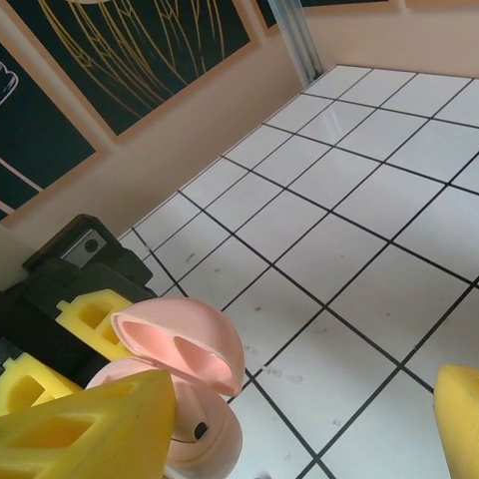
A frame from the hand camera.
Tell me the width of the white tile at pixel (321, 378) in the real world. 0.095 m
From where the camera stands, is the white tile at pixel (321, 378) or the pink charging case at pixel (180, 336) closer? The pink charging case
